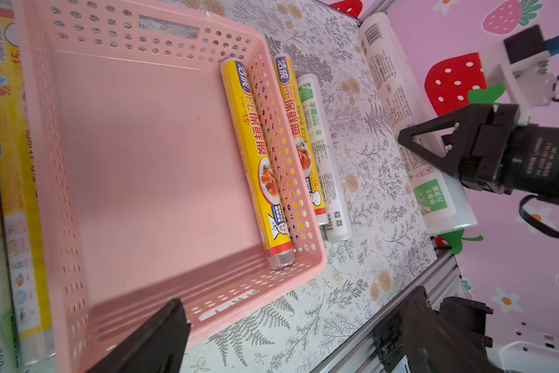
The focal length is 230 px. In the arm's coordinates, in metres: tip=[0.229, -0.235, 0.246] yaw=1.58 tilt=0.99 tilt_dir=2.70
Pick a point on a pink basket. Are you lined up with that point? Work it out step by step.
Pink basket: at (151, 228)
Going straight down, the gripper lands at: (192, 285)
Gap right in the picture ~ -0.055 m
Gap up in the picture ~ 0.060 m
Picture right, in the arm's axes = (cos(yaw), sin(yaw)) = (cos(1.58), sin(1.58)) = (-0.009, 1.000)
Picture up, in the arm's axes = (-sin(yaw), cos(yaw)) = (-1.000, -0.009)
Move = gap right * picture right + gap up * picture up = -0.055 * (-0.009, 1.000) + 0.060 * (-1.000, -0.009) = (-0.060, -0.056) m
New position = tip + move = (0.229, -0.235) + (-0.060, -0.056) = (0.169, -0.291) m
Distance to move = sqrt((-0.060)**2 + (-0.056)**2) = 0.082 m
Lined up (within 0.02 m)? 0.082 >= 0.02, so no
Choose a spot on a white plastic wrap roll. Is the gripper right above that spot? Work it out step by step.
White plastic wrap roll: at (338, 230)
Going straight down, the gripper lands at: (192, 285)
Gap right in the picture ~ 0.204 m
Gap up in the picture ~ 0.073 m
Picture right, in the arm's axes = (cos(yaw), sin(yaw)) = (cos(1.58), sin(1.58)) = (-0.009, 1.000)
Picture up, in the arm's axes = (-sin(yaw), cos(yaw)) = (-1.000, -0.009)
Move = gap right * picture right + gap up * picture up = 0.204 * (-0.009, 1.000) + 0.073 * (-1.000, -0.009) = (-0.075, 0.203) m
New position = tip + move = (0.229, -0.235) + (-0.075, 0.203) = (0.154, -0.032) m
Distance to move = sqrt((-0.075)**2 + 0.203**2) = 0.216 m
Lined up (within 0.02 m)? 0.216 >= 0.02, so no
